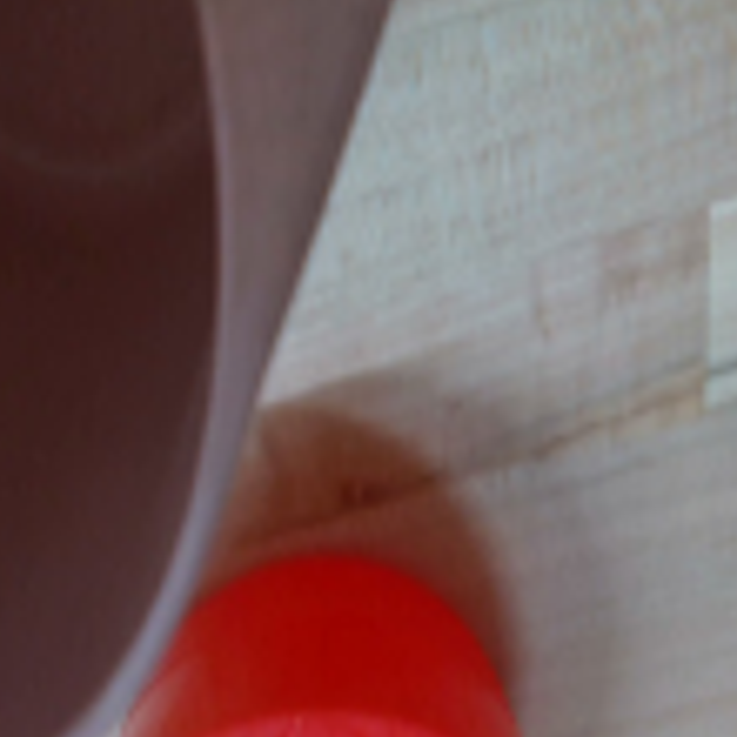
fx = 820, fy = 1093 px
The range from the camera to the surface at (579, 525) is 176 mm.
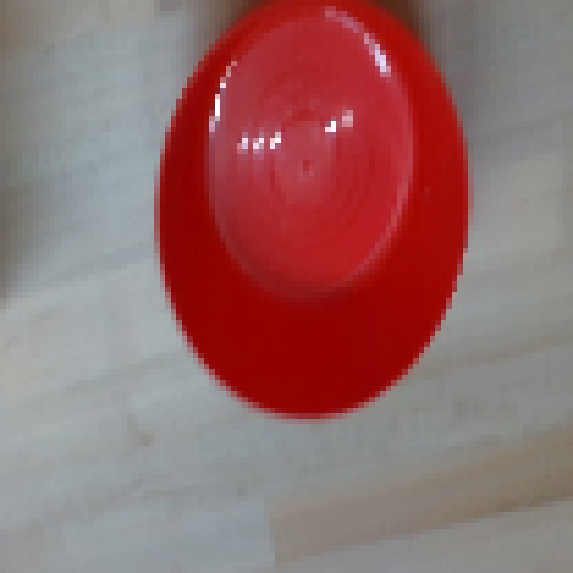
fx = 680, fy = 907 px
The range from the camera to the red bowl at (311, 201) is 280 mm.
